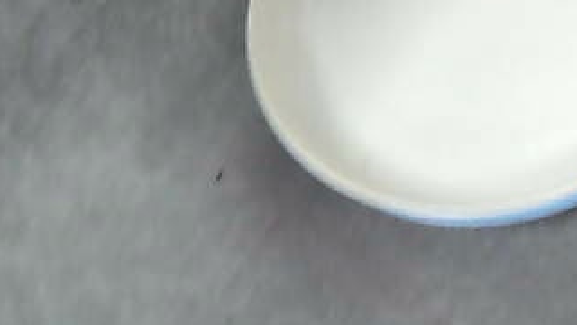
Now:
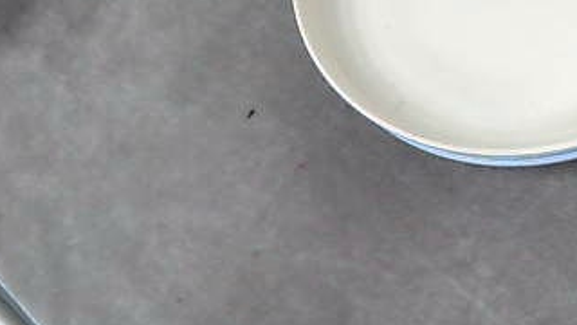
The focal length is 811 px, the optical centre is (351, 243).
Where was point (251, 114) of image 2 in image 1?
[220, 176]
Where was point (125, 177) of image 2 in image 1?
[97, 246]
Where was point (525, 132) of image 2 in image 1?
[494, 185]
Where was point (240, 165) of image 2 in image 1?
[212, 228]
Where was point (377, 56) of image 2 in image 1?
[343, 113]
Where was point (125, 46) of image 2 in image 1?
[92, 112]
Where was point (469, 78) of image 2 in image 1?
[436, 131]
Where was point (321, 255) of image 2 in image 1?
[297, 318]
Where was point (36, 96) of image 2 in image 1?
[6, 167]
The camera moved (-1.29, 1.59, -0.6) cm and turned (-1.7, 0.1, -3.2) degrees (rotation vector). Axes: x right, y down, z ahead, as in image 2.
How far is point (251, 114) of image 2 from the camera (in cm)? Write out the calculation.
In image 1: (220, 176)
Lens distortion: small
Corrected for the turn = (220, 176) rotated by (1.7, -0.1, 3.2) degrees = (223, 144)
Shift in y = 144 - 114 = 30 px
Pixels from centre = 144 - 243 = -99 px
Depth = (focal length * move down - pixels from centre * move ahead) / shift = (811 * 1.59 - (-99) * (-0.6)) / 30 = (1289.49 - 59.4) / 30 = 1230.09 / 30 = 41.0 cm
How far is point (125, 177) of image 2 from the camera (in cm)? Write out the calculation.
In image 1: (97, 246)
Lens distortion: small
Corrected for the turn = (97, 246) rotated by (1.7, -0.1, 3.2) degrees = (96, 208)
Shift in y = 208 - 177 = 31 px
Pixels from centre = 208 - 243 = -35 px
Depth = (focal length * move down - pixels from centre * move ahead) / shift = (811 * 1.59 - (-35) * (-0.6)) / 31 = (1289.49 - 21) / 31 = 1268.49 / 31 = 40.9 cm
